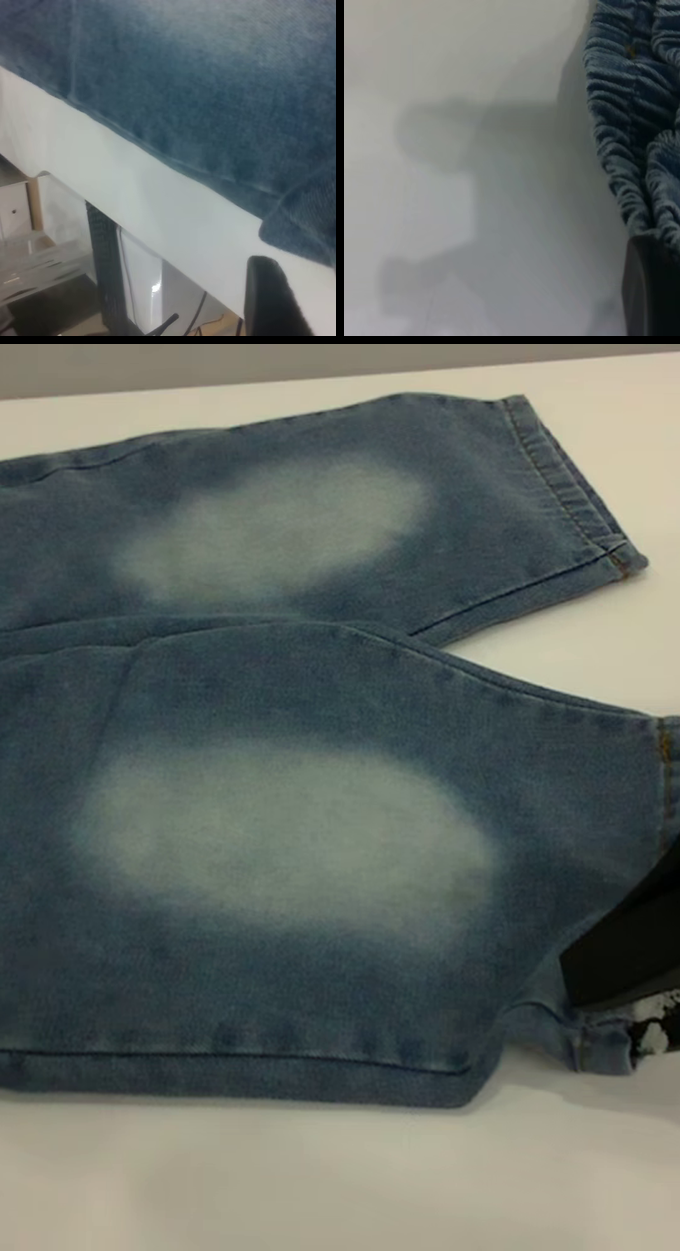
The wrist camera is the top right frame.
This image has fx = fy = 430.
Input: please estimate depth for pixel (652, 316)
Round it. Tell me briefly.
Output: Looks like 8 cm.
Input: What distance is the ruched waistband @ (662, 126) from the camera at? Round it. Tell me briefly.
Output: It's 18 cm away.
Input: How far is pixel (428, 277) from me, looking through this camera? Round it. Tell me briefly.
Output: Approximately 19 cm.
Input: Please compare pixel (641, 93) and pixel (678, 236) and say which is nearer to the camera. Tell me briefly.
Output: Pixel (678, 236) is nearer the lens.
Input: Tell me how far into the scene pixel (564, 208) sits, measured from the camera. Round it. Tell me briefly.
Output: The depth is 19 cm.
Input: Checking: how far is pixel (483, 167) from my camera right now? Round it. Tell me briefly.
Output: Roughly 19 cm from the viewpoint.
